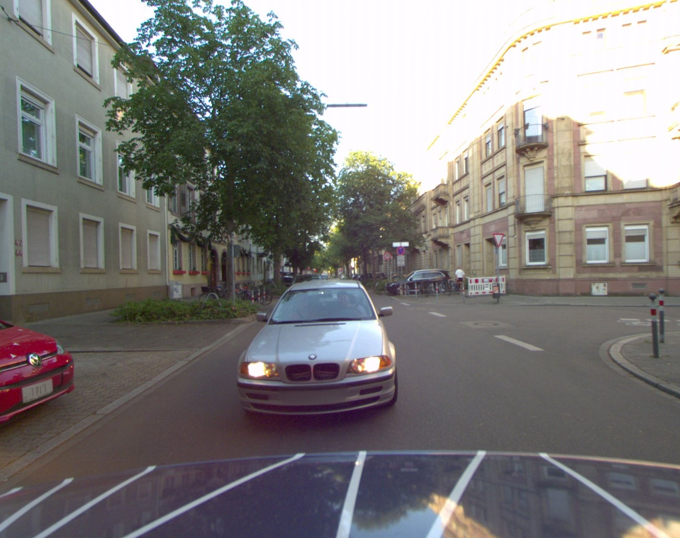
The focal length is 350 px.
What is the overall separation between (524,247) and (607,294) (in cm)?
444

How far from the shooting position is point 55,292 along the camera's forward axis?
41.8ft

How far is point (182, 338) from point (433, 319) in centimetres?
755

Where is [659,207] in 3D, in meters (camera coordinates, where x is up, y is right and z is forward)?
(2.88, 15.22, 15.67)

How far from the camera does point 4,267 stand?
10977 mm

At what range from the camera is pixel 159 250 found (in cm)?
2030

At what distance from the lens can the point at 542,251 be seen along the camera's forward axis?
17790 millimetres

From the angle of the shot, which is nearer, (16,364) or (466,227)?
(16,364)

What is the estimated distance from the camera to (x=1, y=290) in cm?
1095

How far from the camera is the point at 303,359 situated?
3702 mm

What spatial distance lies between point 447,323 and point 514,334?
2.28m

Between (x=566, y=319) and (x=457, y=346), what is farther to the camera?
(x=566, y=319)

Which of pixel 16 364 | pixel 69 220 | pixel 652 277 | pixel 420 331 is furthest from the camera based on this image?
pixel 652 277

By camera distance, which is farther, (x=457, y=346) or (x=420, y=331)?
(x=420, y=331)

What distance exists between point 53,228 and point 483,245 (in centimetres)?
2216

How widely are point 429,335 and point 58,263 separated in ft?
42.1

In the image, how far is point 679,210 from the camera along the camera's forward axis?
1484 cm

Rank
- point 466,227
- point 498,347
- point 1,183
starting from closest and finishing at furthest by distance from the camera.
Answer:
point 498,347 < point 1,183 < point 466,227

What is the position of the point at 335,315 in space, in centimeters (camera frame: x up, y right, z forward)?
(-86, -5, 654)

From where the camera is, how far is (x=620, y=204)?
1622 centimetres

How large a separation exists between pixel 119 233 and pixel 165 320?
726 centimetres

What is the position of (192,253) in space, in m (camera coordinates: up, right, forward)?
(1.03, -10.21, 25.55)

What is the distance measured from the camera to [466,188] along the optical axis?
2568 centimetres
